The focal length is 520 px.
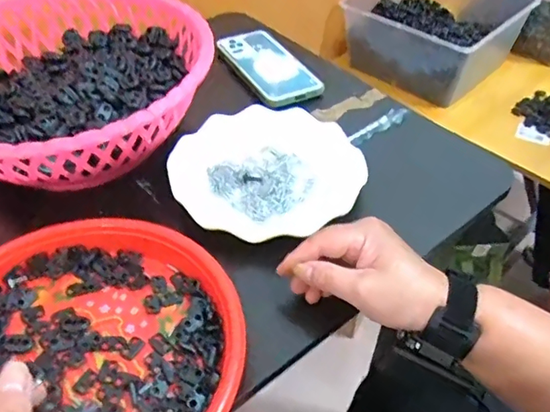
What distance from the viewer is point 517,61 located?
3.646 feet

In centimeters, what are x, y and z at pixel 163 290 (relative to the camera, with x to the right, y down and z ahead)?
(-9.3, 7.0, 43.3)

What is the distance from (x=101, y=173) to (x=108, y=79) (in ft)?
0.345

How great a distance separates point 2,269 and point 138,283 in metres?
0.115

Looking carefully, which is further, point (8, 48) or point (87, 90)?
point (8, 48)

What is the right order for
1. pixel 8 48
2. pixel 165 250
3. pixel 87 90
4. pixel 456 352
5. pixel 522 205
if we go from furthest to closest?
pixel 522 205 > pixel 8 48 > pixel 87 90 > pixel 165 250 > pixel 456 352

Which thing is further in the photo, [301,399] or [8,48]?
[301,399]

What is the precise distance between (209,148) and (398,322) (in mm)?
266

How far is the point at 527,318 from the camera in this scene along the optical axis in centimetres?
37.5

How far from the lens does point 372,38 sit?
1.012 metres

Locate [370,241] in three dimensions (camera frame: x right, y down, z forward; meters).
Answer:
(0.072, 0.027, 0.390)

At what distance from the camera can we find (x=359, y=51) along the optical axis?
106.7 cm

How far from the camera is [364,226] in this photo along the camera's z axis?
39.9cm

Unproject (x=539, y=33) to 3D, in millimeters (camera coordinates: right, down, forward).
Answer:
(549, -359, 1084)

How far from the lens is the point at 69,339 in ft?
1.311

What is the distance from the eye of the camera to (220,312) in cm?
40.7

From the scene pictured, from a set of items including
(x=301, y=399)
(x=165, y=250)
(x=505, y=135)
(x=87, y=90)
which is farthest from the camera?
(x=301, y=399)

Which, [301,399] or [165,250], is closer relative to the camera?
[165,250]

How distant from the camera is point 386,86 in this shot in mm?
1070

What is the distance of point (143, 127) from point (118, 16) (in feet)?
0.757

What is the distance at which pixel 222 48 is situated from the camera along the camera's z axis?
26.39 inches

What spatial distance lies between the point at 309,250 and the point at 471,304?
12.6cm

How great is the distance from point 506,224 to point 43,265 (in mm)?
1320
